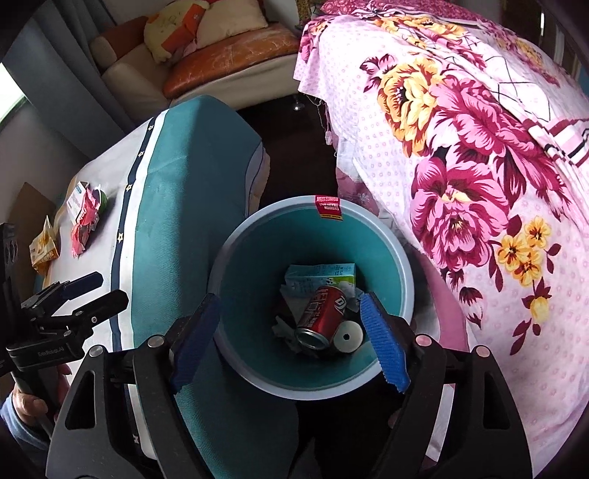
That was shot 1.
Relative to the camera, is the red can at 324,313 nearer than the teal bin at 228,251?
no

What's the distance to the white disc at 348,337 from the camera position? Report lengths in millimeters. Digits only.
330

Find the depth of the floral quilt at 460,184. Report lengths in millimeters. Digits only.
150

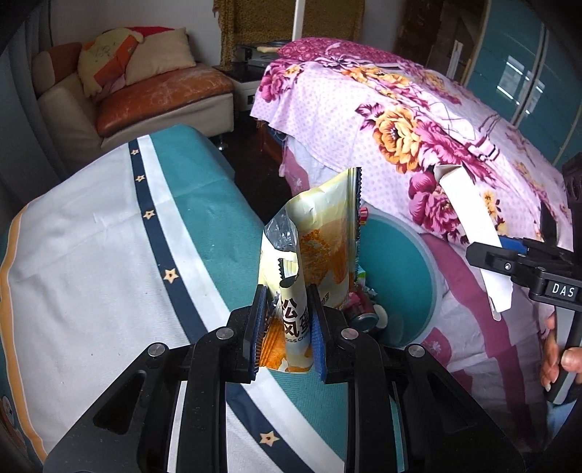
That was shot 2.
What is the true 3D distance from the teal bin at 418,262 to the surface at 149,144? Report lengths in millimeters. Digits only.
518

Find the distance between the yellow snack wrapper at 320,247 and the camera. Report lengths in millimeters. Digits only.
124

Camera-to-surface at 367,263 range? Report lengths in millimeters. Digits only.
440

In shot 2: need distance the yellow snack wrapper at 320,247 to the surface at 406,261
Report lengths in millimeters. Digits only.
308

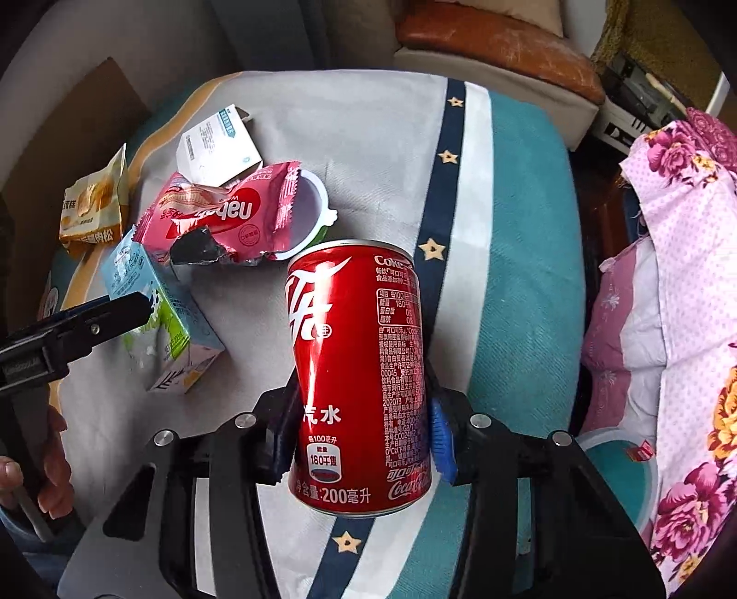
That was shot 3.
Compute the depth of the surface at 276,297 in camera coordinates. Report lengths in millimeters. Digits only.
168

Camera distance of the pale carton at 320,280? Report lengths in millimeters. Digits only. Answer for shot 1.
371

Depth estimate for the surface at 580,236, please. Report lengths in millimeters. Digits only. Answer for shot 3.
164

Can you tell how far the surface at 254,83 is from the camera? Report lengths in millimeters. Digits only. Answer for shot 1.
815

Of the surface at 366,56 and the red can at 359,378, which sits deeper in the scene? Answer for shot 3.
surface at 366,56

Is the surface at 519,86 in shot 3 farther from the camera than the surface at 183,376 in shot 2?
yes

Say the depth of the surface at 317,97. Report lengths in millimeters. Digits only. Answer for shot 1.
447

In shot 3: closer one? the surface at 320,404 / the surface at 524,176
surface at 320,404

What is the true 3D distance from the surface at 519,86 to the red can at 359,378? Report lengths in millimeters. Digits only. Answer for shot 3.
872

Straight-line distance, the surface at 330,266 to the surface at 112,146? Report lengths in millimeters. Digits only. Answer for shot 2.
995

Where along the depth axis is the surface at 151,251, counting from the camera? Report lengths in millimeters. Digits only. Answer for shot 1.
227

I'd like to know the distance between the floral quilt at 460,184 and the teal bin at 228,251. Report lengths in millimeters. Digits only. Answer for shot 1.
261

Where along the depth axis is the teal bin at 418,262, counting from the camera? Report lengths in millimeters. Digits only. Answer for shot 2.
329

